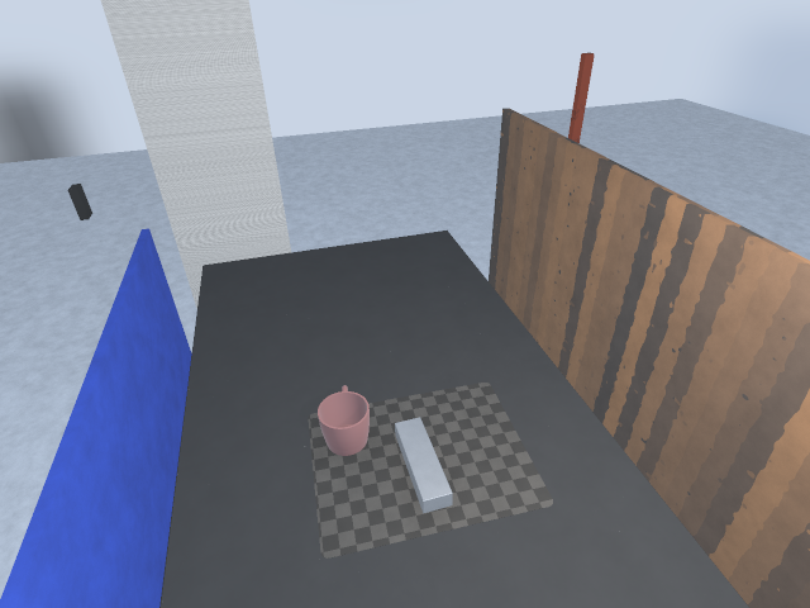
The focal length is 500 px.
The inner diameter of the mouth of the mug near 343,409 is 3 inches.
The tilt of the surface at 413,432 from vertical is 90°.
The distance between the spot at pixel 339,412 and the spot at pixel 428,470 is 8 inches.
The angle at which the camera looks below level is 34°.
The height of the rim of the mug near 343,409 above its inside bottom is 3 inches.
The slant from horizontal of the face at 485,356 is 0°.
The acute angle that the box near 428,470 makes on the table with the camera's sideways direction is 74°.
